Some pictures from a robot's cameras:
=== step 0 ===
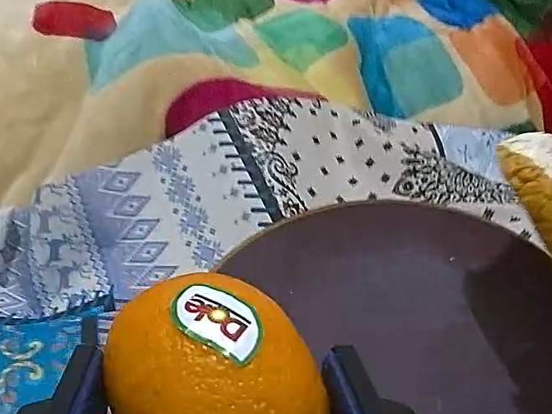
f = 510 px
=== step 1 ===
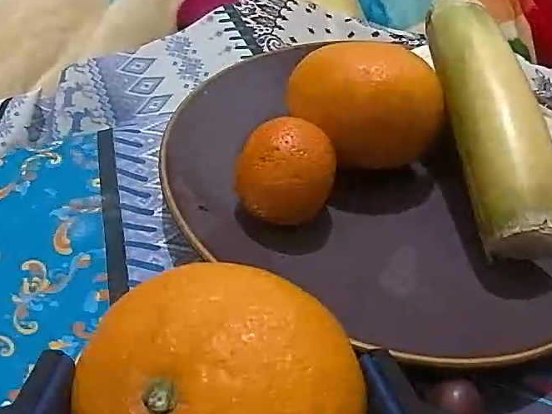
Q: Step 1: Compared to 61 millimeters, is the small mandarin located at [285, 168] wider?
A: No.
